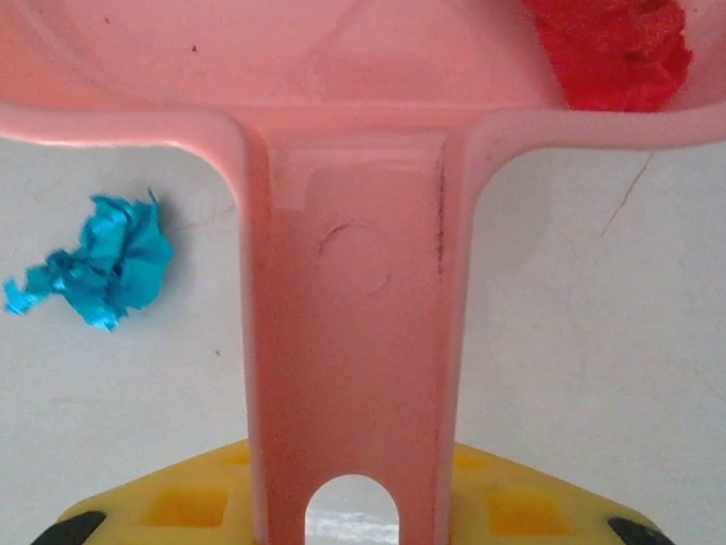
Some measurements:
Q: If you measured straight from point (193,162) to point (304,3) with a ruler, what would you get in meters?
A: 0.125
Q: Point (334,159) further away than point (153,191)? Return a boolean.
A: False
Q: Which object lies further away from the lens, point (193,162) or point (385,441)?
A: point (193,162)
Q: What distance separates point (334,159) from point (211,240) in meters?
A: 0.149
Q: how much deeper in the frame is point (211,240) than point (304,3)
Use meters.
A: 0.107
